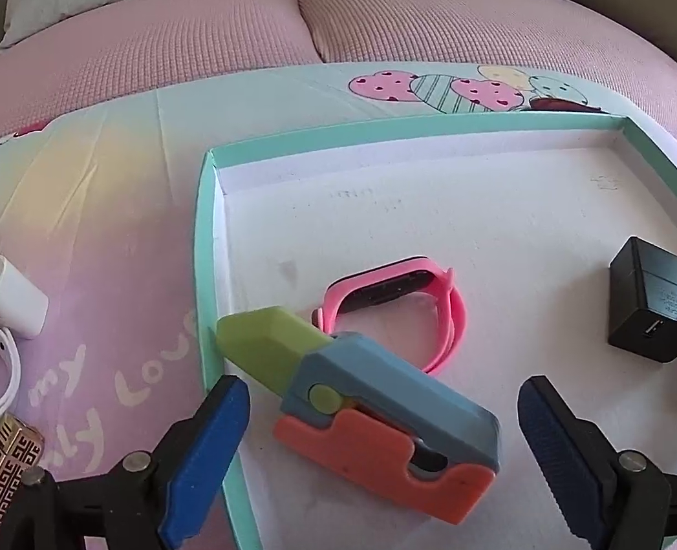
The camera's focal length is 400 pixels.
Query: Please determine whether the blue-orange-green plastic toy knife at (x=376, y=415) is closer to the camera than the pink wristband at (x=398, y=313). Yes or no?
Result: yes
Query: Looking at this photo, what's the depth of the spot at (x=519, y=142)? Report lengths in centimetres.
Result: roughly 22.6 centimetres
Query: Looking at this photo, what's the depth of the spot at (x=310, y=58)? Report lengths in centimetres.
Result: roughly 39.5 centimetres
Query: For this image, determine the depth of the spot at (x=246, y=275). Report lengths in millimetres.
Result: roughly 178 millimetres
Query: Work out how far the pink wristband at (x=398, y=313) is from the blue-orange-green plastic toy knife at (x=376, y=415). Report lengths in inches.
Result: roughly 2.5 inches
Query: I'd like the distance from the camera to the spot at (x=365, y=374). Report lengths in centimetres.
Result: roughly 11.0 centimetres
